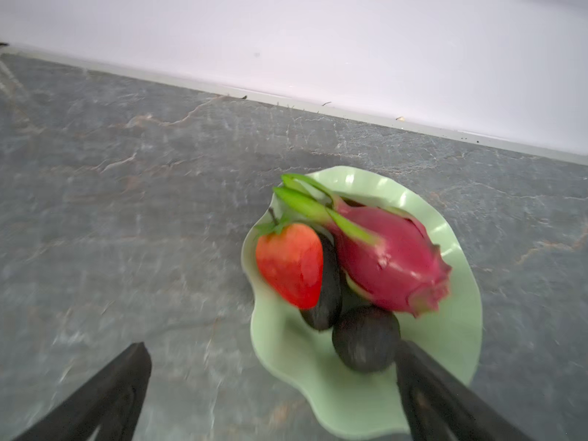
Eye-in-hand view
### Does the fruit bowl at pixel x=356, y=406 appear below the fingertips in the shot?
Yes.

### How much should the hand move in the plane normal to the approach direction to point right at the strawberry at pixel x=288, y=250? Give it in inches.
The alignment correction needed for the strawberry at pixel x=288, y=250 in the tool frame is 0.8 inches to the right and 0.9 inches down.

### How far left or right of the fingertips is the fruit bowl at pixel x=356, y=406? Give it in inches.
2.9 inches to the right.

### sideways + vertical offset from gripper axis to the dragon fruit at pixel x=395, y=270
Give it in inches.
Go 4.4 inches to the right and 1.8 inches down.

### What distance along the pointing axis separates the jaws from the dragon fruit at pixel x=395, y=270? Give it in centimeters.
Approx. 10.8 centimeters.

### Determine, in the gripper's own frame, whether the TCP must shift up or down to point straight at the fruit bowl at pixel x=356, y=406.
For pointing at the fruit bowl at pixel x=356, y=406, the required vertical shift in the gripper's frame is down.

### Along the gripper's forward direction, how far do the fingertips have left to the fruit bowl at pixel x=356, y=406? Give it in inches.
Approx. 2.0 inches.

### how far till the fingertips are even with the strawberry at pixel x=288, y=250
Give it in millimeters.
104 millimeters along the approach axis.

